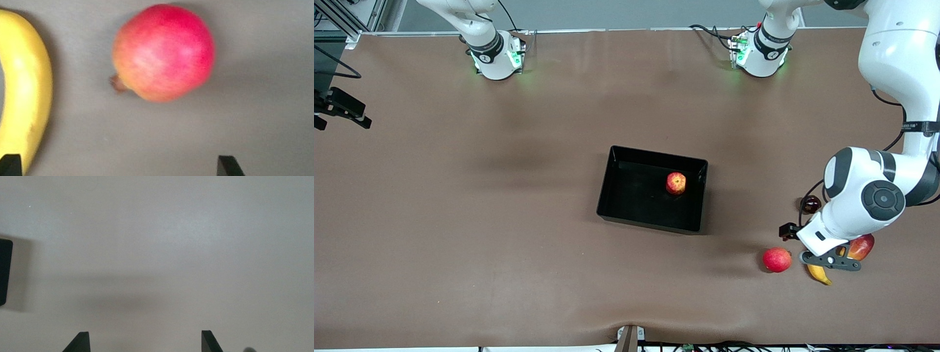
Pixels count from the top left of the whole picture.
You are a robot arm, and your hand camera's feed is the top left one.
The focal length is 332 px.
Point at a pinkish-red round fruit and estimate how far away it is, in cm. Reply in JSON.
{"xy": [163, 52], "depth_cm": 22.7}
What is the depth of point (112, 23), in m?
0.30
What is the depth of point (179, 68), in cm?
22.8
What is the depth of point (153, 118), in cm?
30.5
